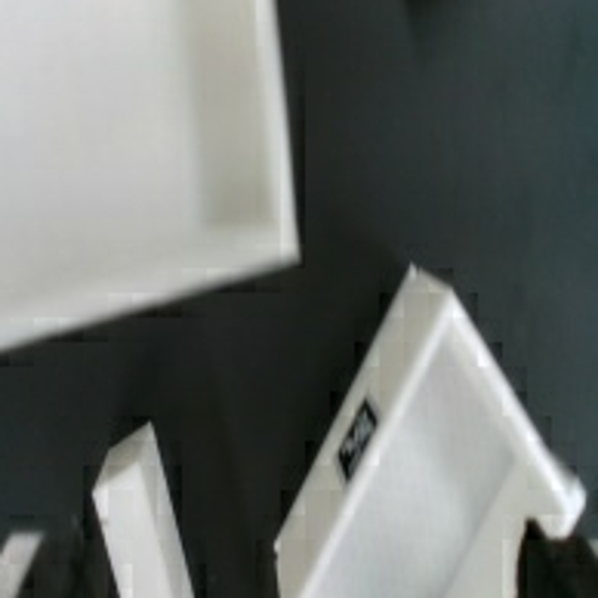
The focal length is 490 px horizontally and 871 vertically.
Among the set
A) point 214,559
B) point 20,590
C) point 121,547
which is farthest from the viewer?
point 214,559

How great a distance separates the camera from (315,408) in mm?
240

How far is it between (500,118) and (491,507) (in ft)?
0.362

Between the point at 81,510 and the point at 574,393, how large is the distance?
25.0cm

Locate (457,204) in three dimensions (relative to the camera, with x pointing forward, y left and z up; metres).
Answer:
(0.239, -0.077, 0.026)

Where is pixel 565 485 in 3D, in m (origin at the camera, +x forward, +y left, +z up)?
(0.216, -0.116, -0.046)

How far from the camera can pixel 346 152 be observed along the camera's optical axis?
23.0cm

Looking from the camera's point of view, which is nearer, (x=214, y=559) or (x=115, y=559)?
(x=115, y=559)

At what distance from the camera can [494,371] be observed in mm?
205

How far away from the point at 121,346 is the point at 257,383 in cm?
6.4

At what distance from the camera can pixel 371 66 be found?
0.227 m

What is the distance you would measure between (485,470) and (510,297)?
2.01 inches

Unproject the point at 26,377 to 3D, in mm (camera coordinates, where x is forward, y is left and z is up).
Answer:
(220, 125, -20)

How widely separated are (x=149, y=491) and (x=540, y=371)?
0.641 ft

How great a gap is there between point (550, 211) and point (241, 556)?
18.1 cm

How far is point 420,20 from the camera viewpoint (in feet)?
0.749

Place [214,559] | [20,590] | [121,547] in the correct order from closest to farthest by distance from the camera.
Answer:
[20,590], [121,547], [214,559]

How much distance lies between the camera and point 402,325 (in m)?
0.223

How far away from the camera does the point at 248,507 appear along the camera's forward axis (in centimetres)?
24.0

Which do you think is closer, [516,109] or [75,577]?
[75,577]

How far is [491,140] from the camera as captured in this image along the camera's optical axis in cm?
23.8

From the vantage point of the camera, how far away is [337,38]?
22.4 cm

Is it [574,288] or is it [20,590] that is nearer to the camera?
[20,590]
